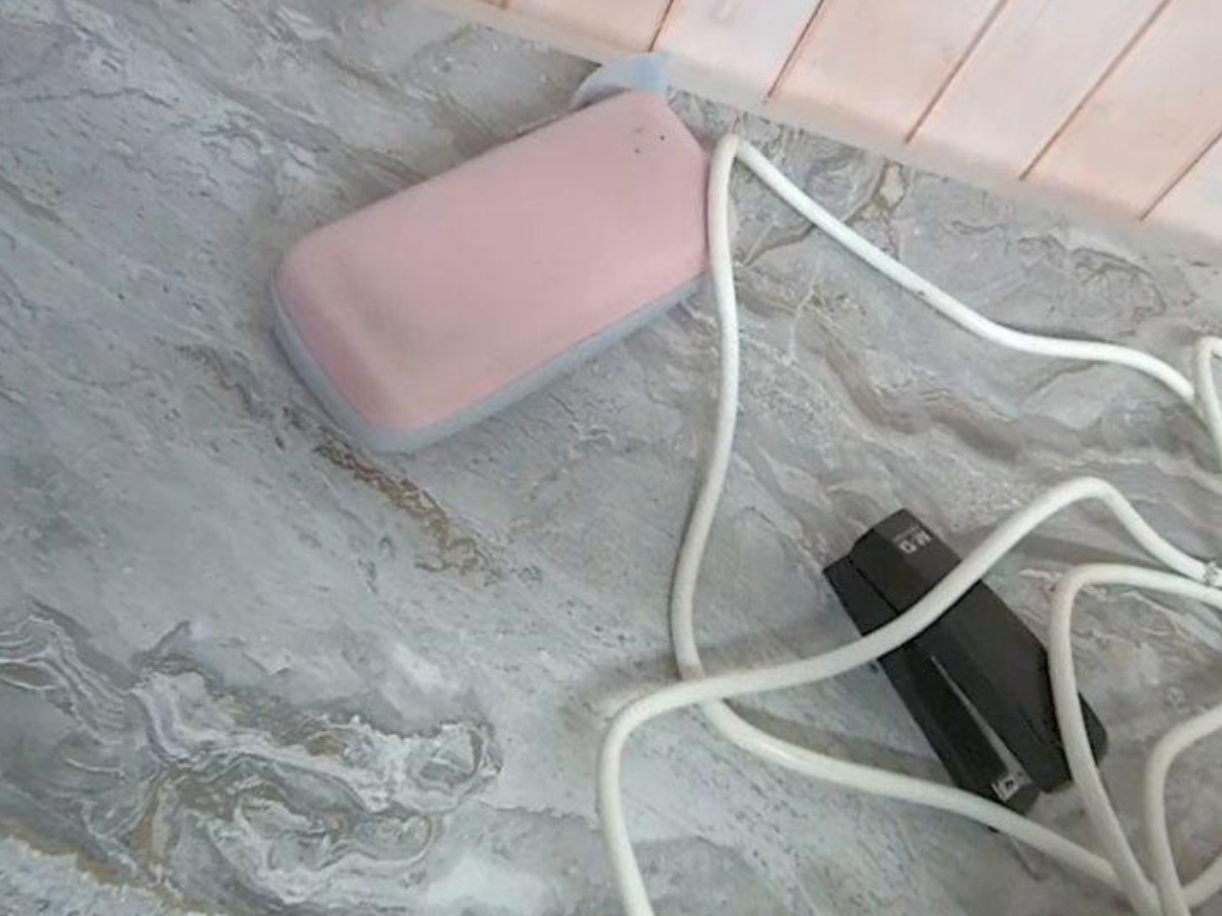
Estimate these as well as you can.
The real width of the pink case is roughly 7cm.
From where the picture was taken, the pink case is about 36cm away.
